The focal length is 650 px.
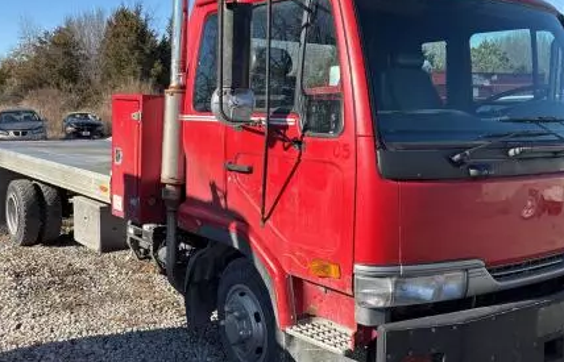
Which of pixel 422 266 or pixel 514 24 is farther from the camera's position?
pixel 514 24

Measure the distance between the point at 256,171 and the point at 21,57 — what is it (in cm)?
4698

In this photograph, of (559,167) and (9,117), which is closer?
(559,167)

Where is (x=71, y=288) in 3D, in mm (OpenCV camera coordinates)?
(-1972, 1015, 5992)

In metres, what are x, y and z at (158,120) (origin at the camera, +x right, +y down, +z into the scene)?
(-0.88, -0.43, 4.58)

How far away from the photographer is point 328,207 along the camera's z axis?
310cm

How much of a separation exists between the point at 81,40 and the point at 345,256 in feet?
144

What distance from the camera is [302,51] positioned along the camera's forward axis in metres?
3.23

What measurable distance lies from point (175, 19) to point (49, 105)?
121 feet

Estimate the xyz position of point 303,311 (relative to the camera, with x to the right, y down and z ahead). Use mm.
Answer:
(111, 675, 3386)

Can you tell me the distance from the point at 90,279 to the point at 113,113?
211 centimetres

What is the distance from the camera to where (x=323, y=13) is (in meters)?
3.19

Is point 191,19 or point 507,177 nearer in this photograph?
point 507,177

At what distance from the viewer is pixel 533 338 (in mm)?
3178

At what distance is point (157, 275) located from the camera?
6455 mm

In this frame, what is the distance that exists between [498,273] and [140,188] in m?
2.50

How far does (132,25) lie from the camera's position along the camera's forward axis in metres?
39.6

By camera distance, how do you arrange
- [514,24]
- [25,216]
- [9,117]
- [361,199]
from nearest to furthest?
[361,199]
[514,24]
[25,216]
[9,117]

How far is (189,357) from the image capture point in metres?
4.47

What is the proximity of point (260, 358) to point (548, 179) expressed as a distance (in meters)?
1.83

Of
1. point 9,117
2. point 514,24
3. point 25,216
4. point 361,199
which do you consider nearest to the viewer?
point 361,199

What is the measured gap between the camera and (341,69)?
306 centimetres

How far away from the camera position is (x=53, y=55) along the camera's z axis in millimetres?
42101
